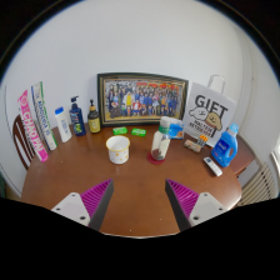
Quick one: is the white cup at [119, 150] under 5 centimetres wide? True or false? false
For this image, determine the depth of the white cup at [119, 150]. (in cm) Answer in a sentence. From where the picture was taken, the white cup at [119, 150] is about 40.5 centimetres away.
